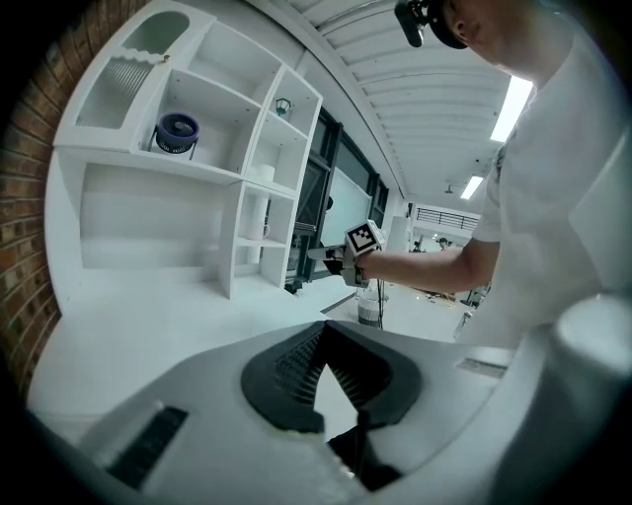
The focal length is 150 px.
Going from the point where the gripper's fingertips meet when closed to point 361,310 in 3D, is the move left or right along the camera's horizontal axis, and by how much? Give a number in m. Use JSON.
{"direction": "right", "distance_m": 0.542}

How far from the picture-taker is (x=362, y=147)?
217.9 cm

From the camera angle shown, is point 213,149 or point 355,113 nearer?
point 213,149

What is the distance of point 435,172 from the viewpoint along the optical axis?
2.488 metres

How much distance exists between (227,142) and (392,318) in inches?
107.23

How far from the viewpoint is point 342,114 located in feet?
4.965

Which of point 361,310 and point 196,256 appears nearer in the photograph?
point 196,256

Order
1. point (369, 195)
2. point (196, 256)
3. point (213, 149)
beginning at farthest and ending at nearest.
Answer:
point (369, 195), point (196, 256), point (213, 149)

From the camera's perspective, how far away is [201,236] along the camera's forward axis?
2.181 ft

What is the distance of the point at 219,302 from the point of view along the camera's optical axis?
0.541 m

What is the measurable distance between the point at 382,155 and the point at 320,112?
1418 mm

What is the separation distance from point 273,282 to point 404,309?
2585mm

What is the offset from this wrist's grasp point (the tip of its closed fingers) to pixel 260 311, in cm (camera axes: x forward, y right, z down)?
(45.6, -25.0, 19.7)

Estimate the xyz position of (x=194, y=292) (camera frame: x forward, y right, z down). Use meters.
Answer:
(0.541, -0.560, 0.187)

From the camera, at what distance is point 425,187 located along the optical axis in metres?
3.394

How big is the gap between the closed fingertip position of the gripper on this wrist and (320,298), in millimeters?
1787

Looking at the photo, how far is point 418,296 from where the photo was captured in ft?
10.328

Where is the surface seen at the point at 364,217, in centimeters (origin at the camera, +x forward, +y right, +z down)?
(306.6, 98.4, -71.6)

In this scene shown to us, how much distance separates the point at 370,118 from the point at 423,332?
10.266ft

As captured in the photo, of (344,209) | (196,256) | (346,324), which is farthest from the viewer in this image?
(344,209)

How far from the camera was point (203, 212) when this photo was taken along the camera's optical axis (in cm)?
64.6

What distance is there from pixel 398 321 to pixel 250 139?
2.637m

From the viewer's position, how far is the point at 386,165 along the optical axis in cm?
261.6

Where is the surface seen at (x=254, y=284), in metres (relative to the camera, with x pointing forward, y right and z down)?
(0.775, -0.357, 0.187)

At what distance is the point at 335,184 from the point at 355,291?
1.900m

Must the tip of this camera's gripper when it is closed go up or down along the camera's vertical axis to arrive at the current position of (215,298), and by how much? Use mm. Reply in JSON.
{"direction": "down", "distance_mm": 155}

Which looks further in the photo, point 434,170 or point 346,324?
point 434,170
